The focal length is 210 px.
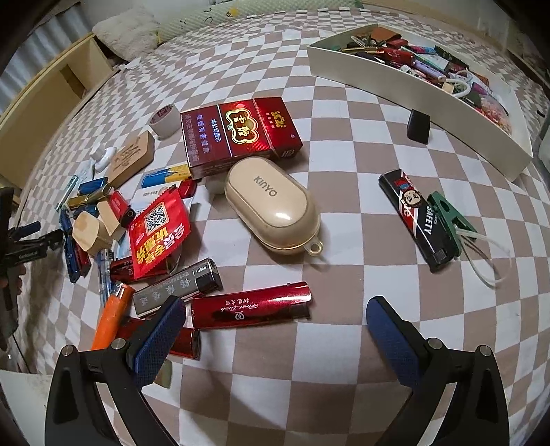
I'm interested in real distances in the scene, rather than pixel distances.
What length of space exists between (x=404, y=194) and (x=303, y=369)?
0.136m

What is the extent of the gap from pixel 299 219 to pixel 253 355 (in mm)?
89

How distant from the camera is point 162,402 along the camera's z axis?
10.3cm

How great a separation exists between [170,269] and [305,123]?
0.600 feet

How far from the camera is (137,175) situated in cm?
22.5

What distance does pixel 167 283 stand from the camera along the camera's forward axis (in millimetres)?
140

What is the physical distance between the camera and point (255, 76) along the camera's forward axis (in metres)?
0.269

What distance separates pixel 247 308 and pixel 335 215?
0.087 meters

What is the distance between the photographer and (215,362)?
117 millimetres

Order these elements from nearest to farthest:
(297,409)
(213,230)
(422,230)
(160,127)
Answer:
(297,409) < (422,230) < (213,230) < (160,127)

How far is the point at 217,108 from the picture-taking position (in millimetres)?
153

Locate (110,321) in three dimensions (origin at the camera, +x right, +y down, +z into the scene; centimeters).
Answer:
(-14.0, 8.0, 12.7)

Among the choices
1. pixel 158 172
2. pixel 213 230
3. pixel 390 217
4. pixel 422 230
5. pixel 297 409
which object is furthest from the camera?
pixel 158 172

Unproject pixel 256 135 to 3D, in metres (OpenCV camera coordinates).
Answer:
(-0.014, -0.067, 0.154)

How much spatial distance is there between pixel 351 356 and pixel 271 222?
3.68 inches

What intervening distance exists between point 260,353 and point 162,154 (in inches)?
9.45

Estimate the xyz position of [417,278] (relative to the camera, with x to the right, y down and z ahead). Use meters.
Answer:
(0.094, 0.035, 0.115)

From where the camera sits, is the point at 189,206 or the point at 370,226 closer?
the point at 370,226

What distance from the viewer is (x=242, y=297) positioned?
0.416 ft

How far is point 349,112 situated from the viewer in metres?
0.199

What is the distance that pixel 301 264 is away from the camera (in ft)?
0.450

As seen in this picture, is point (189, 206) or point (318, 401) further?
point (189, 206)

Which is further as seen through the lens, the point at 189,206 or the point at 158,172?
the point at 158,172
